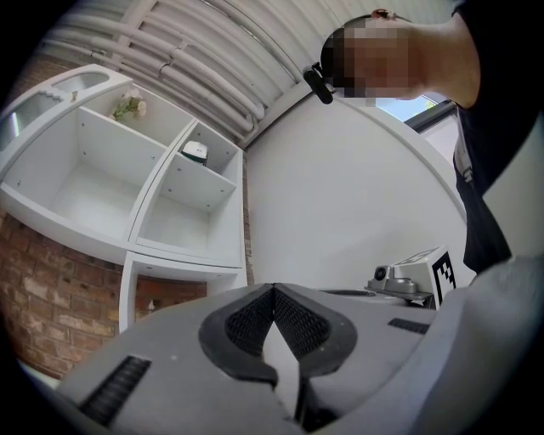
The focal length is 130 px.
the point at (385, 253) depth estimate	38 centimeters
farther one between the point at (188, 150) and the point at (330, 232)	The point at (330, 232)
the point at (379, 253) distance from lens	40 centimeters
